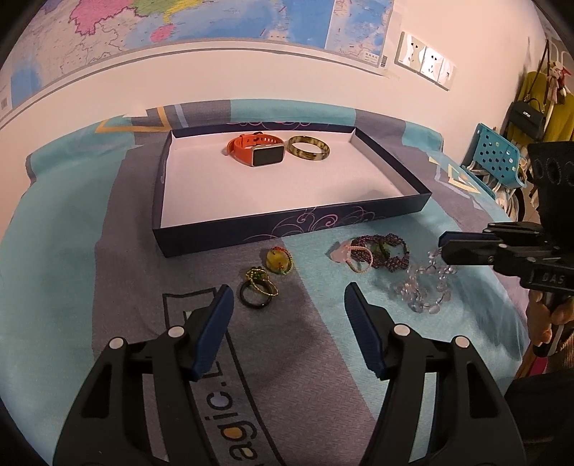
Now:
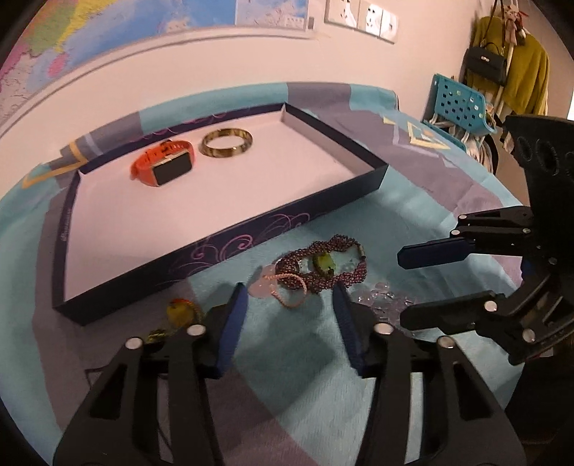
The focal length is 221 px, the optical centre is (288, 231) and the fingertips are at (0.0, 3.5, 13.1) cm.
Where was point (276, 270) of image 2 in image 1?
[351, 244]
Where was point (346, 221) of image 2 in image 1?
[396, 227]
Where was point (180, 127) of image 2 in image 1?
[271, 125]
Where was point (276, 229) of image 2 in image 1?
[353, 218]
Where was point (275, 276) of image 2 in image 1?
[351, 248]
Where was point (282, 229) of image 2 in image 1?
[356, 219]
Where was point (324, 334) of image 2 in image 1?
[379, 296]
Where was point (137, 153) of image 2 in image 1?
[232, 135]
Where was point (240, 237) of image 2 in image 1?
[330, 215]
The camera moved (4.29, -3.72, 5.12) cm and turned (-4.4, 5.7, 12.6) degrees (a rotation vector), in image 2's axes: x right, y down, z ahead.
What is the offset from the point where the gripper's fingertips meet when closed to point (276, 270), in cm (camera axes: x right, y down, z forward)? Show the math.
Match in image 1: (351, 244)
Lens distortion: small
Without the rotation = (351, 244) rotated by (4.4, -5.7, -12.6) degrees = (327, 216)
Disparity in y = 216 - 270 = -54 px
Pixels from centre = 216 - 231 = -15 px
Depth = (focal length · move down - pixels from centre · move ahead) / disparity = (221 · (-3.72) - (-15) · 5.12) / (-54) = (-822.12 - (-76.8)) / (-54) = -745.32 / (-54) = 13.8 cm
Right of the camera = (x - centre x) · depth / focal length = (276 - 288) · 13.8 / 221 = -0.7 cm
Down from the camera = (y - centre y) · depth / focal length = (270 - 231) · 13.8 / 221 = 2.4 cm
From the fingertips = (right, down, depth) - fingertips = (-0.7, 2.4, 13.8) - (0.0, 3.5, 13.1) = (-0.7, -1.1, 0.7) cm
Between the fingers? maybe
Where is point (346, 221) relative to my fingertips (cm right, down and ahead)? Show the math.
Match in image 1: (396, 227)
Lens distortion: too large to triangulate
Depth ≈ 18.1 cm
Right of the camera = (x - centre x) · depth / focal length = (346 - 288) · 18.1 / 221 = 4.8 cm
Down from the camera = (y - centre y) · depth / focal length = (221 - 231) · 18.1 / 221 = -0.8 cm
From the fingertips = (right, down, depth) - fingertips = (4.8, -0.8, 18.1) - (0.0, 3.5, 13.1) = (4.8, -4.3, 5.0) cm
Between the fingers? no
